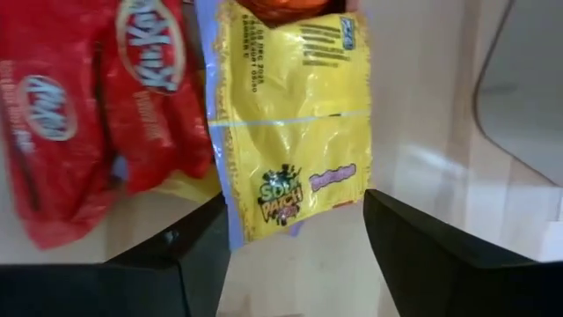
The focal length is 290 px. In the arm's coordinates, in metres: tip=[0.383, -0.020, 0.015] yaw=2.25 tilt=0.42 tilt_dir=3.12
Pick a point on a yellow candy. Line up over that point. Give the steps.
Yellow candy: pixel (295, 123)
Spot straight below the gripper: (307, 206)
Gap right in the image ≈ -0.008 m
Gap up in the image ≈ 0.030 m
Image right, in the arm's axes = (cos(yaw), sin(yaw)) = (cos(2.25), sin(2.25)) = (-0.628, 0.778)
Image up, in the arm's axes = (-sin(yaw), cos(yaw)) = (-0.778, -0.628)
Move = gap right × image right + gap up × image up = -0.008 × (-0.628, 0.778) + 0.030 × (-0.778, -0.628) = (-0.018, -0.025) m
Target = tip + move = (0.383, -0.020) + (-0.018, -0.025) = (0.365, -0.045) m
Length of the move = √((-0.018)² + (-0.025)²) = 0.031 m
Lined up before moving (within 0.02 m)? 0.031 ≥ 0.02, so no
